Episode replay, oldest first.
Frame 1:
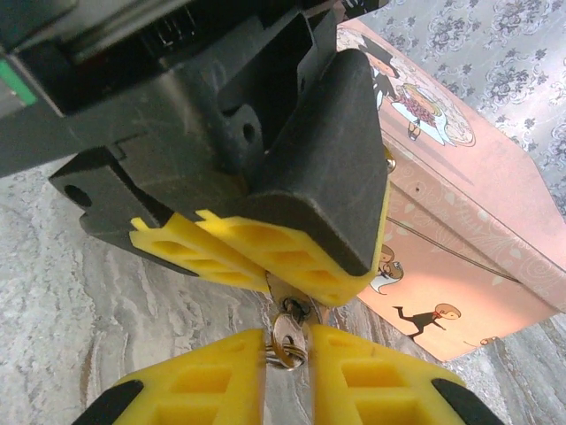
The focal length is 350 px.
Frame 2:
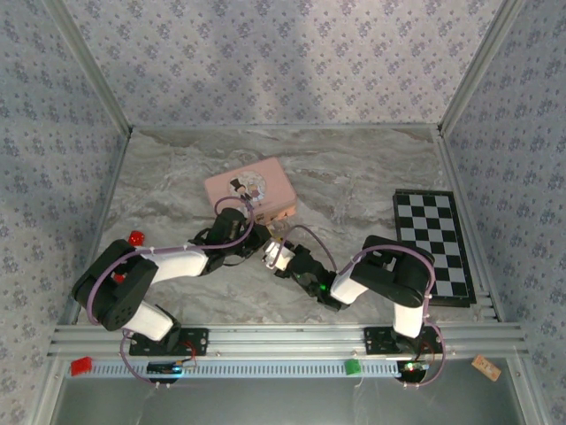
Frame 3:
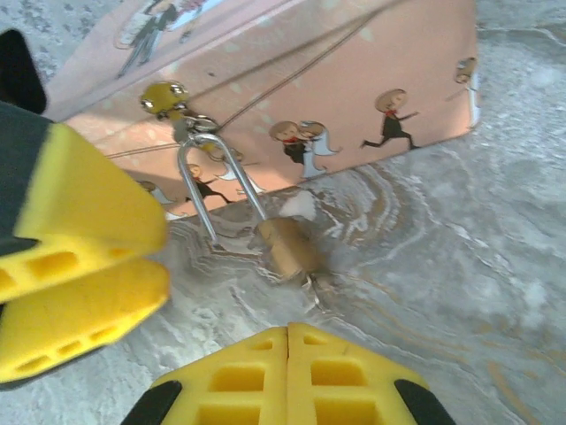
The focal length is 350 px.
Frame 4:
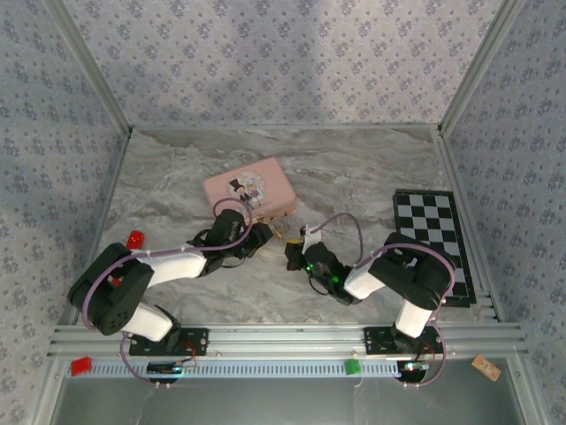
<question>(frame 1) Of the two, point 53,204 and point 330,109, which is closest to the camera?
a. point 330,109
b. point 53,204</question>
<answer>a</answer>
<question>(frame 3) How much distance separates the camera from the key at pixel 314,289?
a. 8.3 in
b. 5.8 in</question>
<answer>b</answer>
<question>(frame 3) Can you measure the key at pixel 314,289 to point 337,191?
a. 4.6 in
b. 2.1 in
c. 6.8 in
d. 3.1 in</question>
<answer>b</answer>
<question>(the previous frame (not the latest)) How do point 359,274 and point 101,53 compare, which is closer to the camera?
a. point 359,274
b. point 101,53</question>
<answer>a</answer>
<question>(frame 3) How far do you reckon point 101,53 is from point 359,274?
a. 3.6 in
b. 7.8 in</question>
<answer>b</answer>
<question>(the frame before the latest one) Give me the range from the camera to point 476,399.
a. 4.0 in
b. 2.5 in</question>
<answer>a</answer>
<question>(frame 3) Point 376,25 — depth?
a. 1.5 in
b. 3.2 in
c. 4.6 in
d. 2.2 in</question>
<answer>c</answer>
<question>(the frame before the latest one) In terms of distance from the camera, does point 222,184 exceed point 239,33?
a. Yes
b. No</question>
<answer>a</answer>
